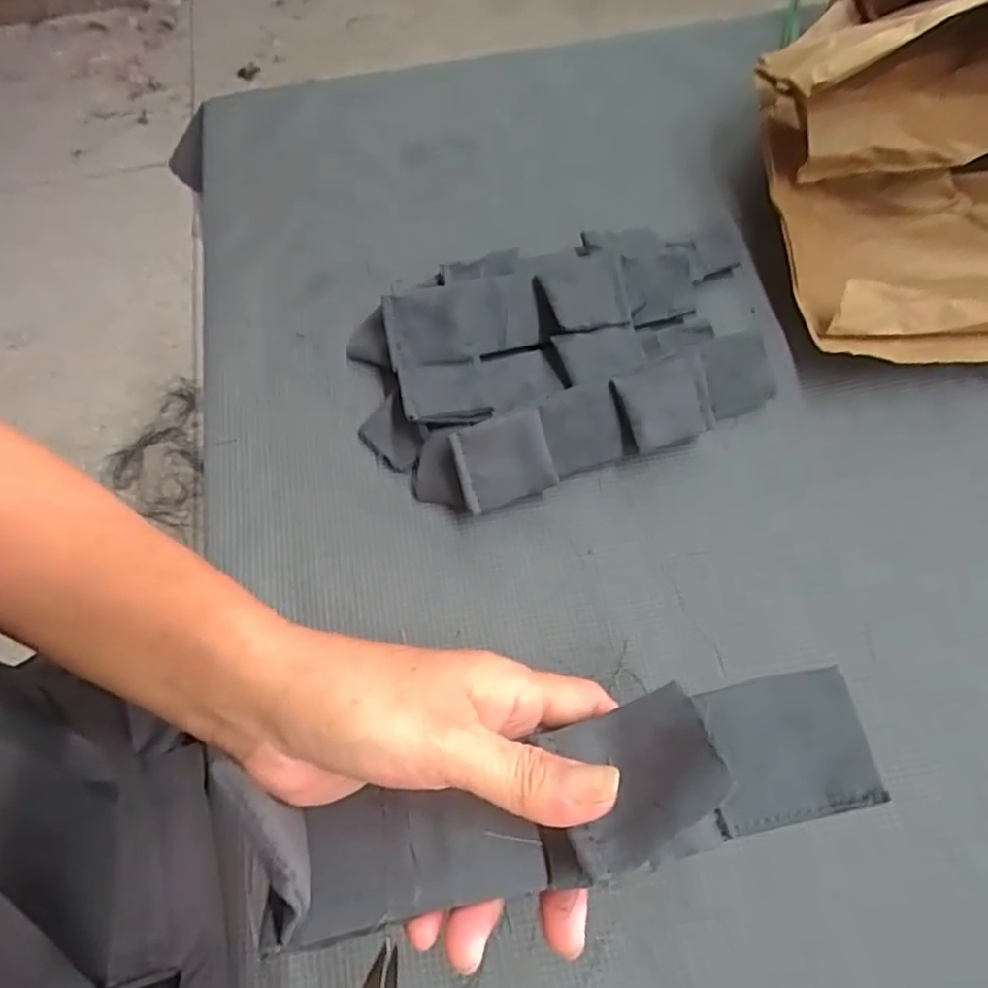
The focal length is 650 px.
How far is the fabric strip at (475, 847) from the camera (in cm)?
20.0
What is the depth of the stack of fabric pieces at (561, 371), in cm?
39.6
